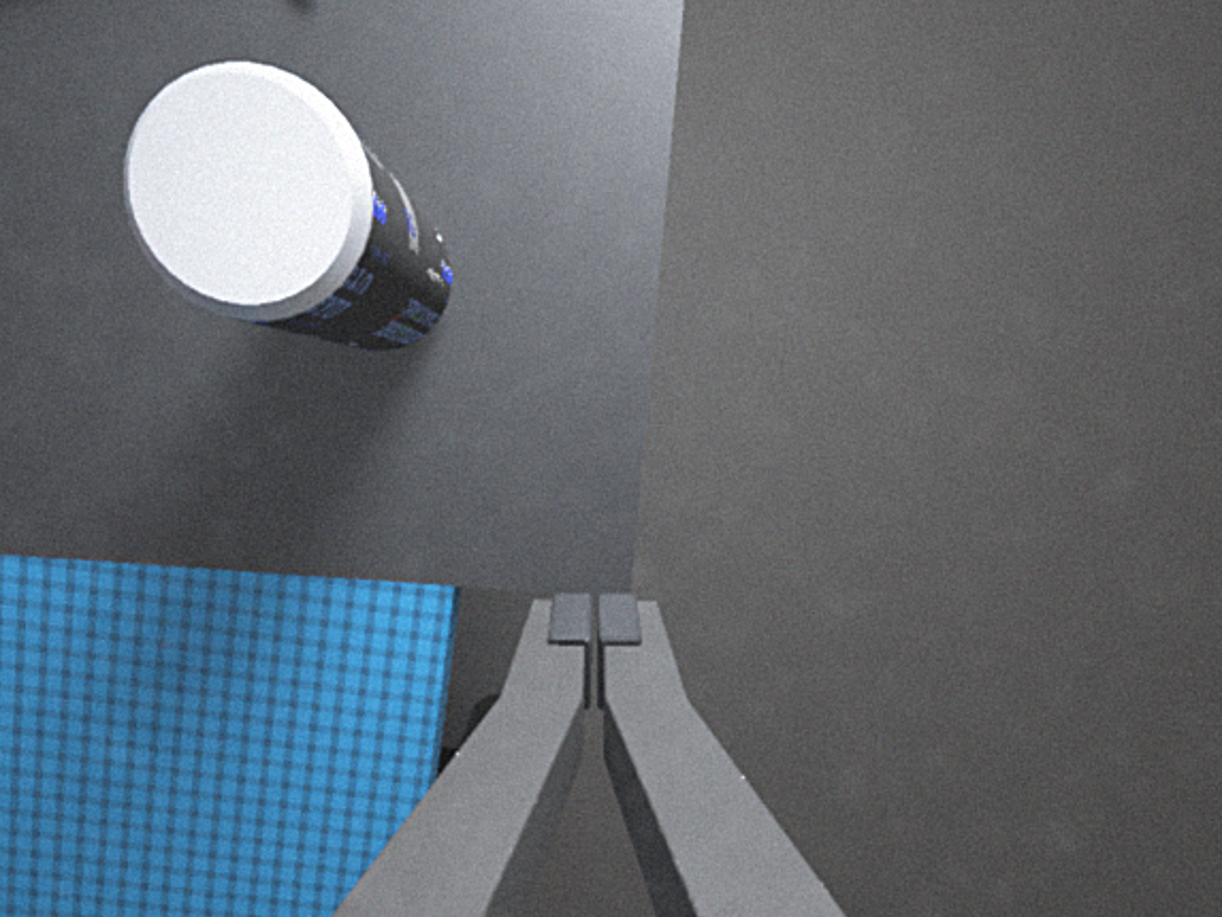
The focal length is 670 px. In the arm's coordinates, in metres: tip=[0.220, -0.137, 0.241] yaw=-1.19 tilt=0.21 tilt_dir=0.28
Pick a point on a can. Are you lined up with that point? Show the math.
Can: pixel (280, 212)
Where the gripper would land: (586, 486)
Gap right in the image ≈ -0.084 m
Gap up in the image ≈ 0.087 m
Image right, in the arm's axes = (cos(yaw), sin(yaw)) = (cos(-1.19), sin(-1.19)) = (0.372, -0.928)
Image up, in the arm's axes = (-sin(yaw), cos(yaw)) = (0.928, 0.372)
Move = gap right × image right + gap up × image up = -0.084 × (0.372, -0.928) + 0.087 × (0.928, 0.372) = (0.049, 0.110) m
Goal = tip + move = (0.220, -0.137) + (0.049, 0.110) = (0.269, -0.027) m
Distance to move = √(0.049² + 0.110²) = 0.120 m
Lined up (within 0.02 m)? 0.120 ≥ 0.02, so no
